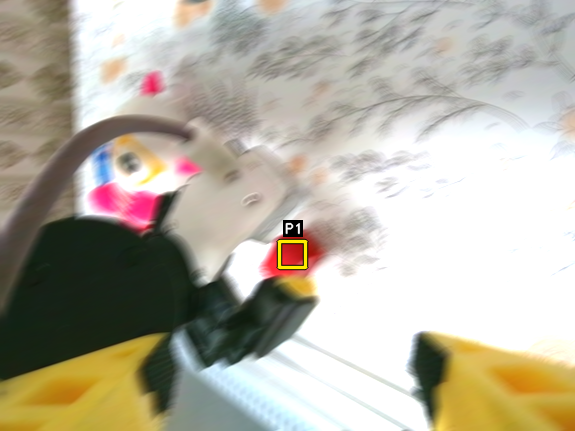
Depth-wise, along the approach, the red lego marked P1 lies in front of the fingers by 18.5 cm.
